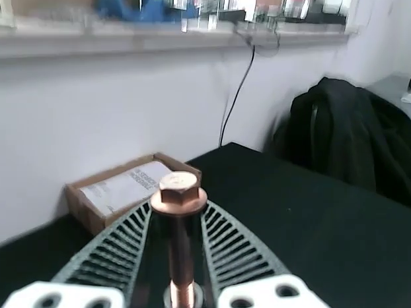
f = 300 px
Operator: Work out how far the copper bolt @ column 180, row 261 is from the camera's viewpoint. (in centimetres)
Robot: 12.6 centimetres
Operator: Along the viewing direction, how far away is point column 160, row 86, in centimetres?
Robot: 55.5 centimetres
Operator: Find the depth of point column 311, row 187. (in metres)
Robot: 0.602 metres
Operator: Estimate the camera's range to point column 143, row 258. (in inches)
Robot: 3.6 inches
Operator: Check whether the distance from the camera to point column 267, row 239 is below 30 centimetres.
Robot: No
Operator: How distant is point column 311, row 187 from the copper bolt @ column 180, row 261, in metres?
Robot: 0.525 metres
